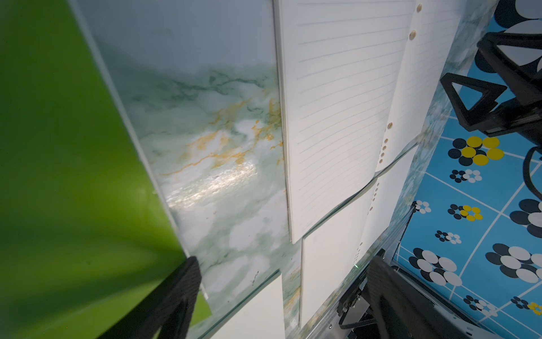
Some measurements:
What distance along the pointing axis separates the jaws from the notebook located at 358,75? A rough figure will do. Around 4 inches.
pointing at the notebook located at 358,75: required horizontal and vertical move
A rough figure will do. 2 inches right and 3 inches up.
